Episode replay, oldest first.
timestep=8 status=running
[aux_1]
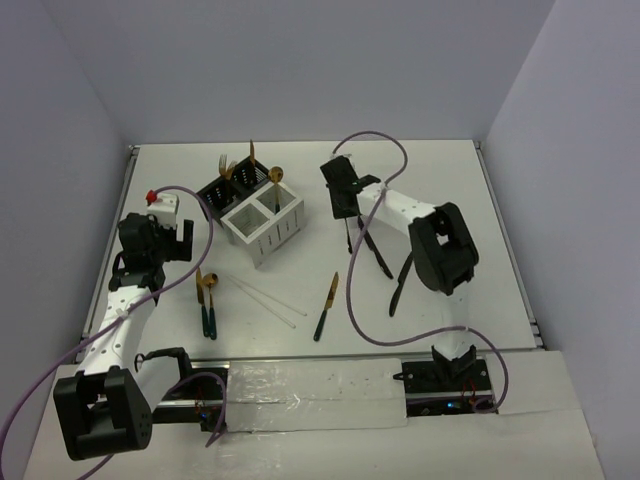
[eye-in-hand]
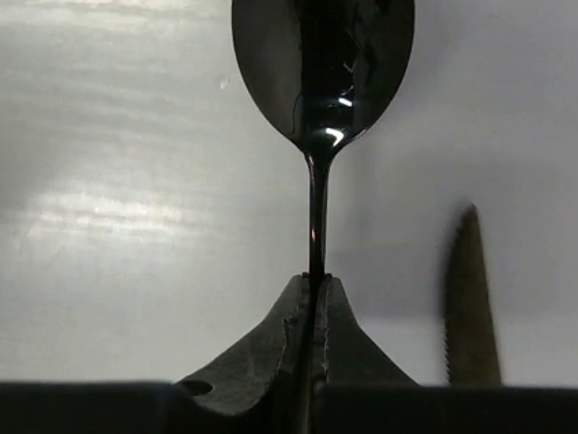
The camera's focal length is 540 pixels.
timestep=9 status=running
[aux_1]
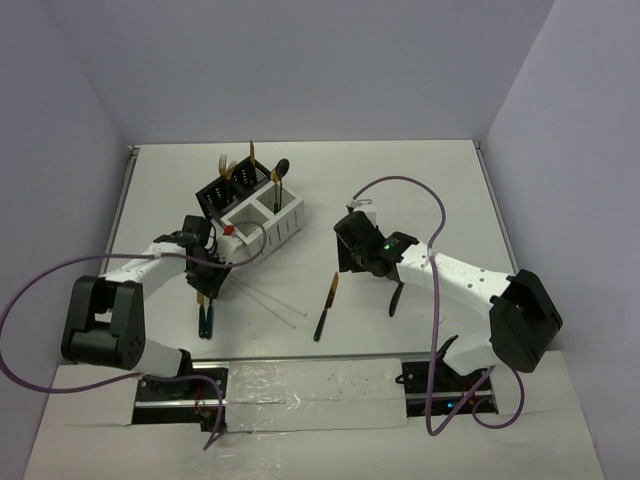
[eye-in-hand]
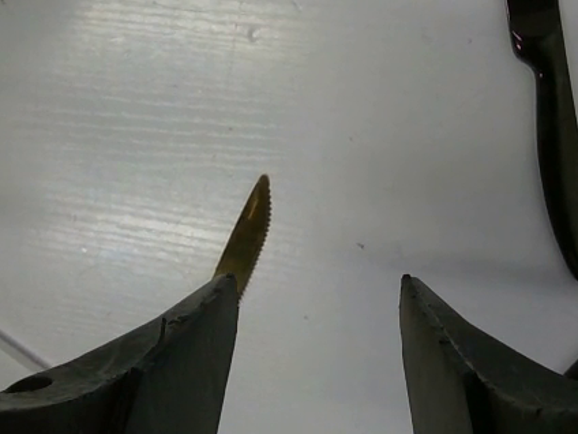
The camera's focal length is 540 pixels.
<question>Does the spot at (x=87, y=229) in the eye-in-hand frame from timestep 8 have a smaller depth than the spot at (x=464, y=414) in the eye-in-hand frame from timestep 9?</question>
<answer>no</answer>
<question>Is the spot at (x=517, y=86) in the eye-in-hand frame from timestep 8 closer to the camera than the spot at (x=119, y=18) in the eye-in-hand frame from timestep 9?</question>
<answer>yes</answer>
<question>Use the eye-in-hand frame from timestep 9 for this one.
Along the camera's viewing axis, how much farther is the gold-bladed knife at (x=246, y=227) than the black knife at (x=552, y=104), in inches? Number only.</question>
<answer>1.3</answer>
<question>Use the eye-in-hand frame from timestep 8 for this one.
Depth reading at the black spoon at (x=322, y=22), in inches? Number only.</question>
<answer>4.4</answer>
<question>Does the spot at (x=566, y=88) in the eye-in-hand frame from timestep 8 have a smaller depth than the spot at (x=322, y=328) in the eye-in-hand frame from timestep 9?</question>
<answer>yes</answer>
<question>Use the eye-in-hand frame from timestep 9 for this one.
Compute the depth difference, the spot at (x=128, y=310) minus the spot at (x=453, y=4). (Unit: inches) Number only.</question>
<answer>1.9</answer>
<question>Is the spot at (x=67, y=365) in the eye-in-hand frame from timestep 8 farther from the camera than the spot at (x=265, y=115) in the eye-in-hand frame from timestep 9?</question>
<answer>no</answer>
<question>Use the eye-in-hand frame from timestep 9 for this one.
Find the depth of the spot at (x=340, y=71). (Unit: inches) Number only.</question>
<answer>8.7</answer>
